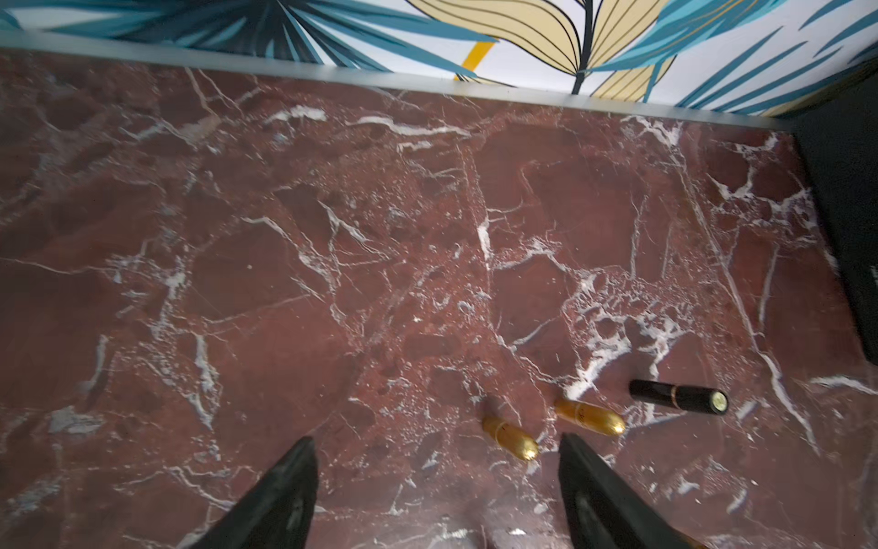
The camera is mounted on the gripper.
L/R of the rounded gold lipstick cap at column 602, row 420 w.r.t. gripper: right
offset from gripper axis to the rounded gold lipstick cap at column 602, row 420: 4.9 in right, then 4.4 in down
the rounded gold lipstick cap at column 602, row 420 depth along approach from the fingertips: 3.9 in
